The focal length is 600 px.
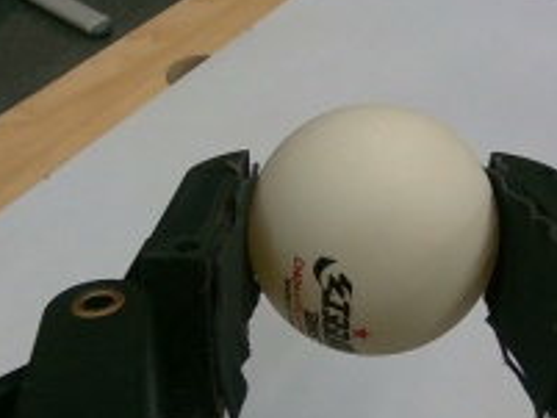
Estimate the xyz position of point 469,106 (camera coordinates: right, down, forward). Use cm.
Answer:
(13.4, -7.2, 41.3)

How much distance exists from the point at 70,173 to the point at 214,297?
325mm

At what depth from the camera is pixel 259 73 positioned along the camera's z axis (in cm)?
44.2

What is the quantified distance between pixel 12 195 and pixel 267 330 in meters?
0.202

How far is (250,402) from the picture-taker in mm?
279

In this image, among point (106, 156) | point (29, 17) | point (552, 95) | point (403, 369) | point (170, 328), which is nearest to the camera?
point (170, 328)

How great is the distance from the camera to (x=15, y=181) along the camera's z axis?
40.5cm

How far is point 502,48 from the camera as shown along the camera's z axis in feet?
1.500

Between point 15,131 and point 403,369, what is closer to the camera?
point 403,369

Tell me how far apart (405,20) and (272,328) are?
0.300 meters

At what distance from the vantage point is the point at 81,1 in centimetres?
171.5

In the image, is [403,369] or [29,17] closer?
[403,369]

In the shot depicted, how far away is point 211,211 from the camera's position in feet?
0.283

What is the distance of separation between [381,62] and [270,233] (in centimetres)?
38.6

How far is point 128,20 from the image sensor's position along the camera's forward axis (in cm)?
164.2

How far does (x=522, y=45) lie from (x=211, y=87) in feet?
0.802

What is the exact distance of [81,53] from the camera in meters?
1.559

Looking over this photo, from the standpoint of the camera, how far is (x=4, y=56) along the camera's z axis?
1551 millimetres

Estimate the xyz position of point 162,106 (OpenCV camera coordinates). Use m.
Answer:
(-0.080, -0.071, 0.418)

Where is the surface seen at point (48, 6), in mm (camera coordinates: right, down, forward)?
(-618, -546, 1632)

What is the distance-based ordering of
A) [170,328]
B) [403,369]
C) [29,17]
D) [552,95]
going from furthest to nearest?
[29,17], [552,95], [403,369], [170,328]

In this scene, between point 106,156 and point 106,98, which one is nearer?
point 106,156

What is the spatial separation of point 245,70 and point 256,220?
0.367 meters
